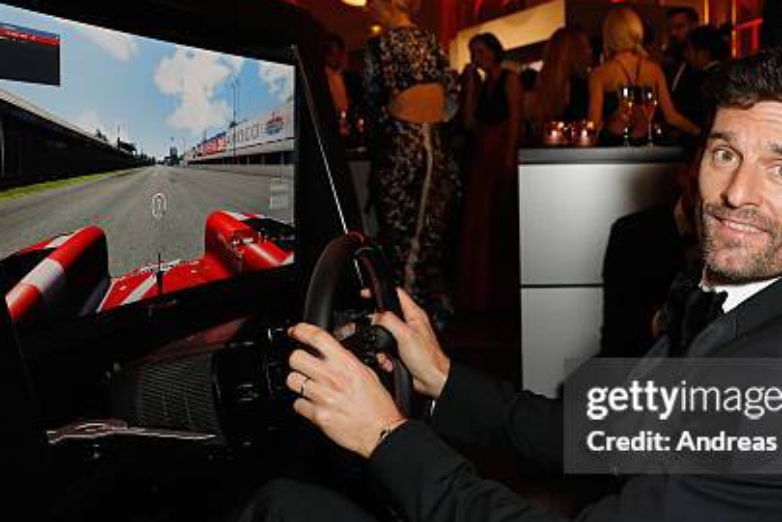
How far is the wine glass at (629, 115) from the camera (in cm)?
327.3
